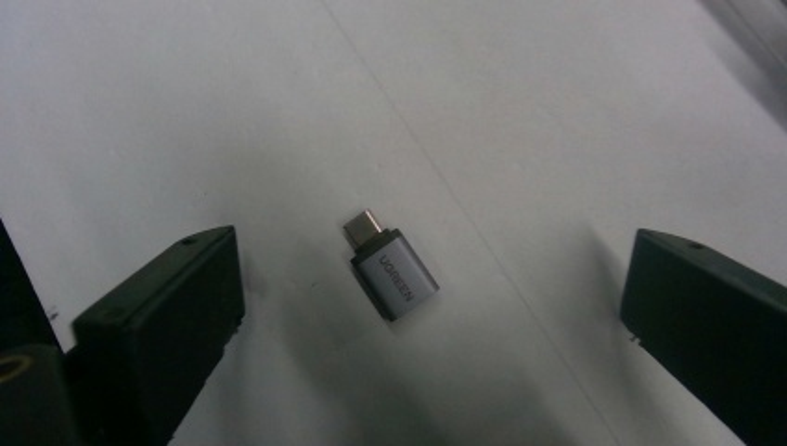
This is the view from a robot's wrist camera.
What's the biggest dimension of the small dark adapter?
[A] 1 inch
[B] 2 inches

A

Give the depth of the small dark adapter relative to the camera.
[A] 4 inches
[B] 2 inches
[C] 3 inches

A

